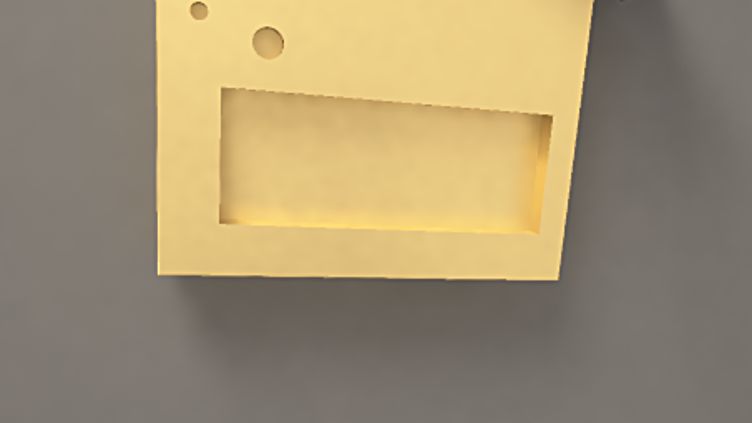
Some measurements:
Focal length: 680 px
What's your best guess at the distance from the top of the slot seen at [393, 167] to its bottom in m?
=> 0.011
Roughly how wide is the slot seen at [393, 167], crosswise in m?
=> 0.051
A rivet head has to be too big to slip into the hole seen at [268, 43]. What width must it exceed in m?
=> 0.011
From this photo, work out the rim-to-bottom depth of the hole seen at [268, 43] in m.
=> 0.007
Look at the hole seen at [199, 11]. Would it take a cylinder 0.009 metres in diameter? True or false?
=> False
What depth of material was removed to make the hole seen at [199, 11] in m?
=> 0.005
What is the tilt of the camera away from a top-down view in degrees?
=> 14
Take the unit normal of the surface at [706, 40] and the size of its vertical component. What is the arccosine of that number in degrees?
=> 0
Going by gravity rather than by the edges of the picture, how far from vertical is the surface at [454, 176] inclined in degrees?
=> 90
